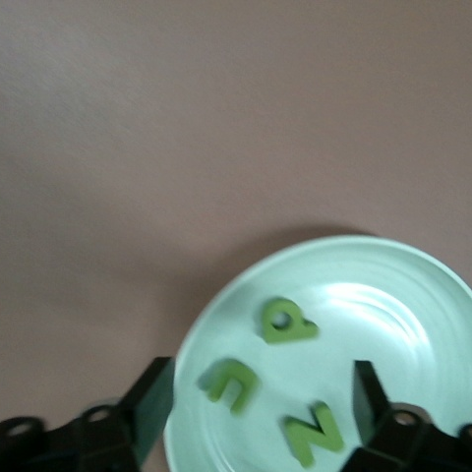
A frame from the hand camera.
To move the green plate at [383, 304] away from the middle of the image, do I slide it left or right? Right
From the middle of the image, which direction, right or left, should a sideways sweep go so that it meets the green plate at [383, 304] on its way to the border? Right
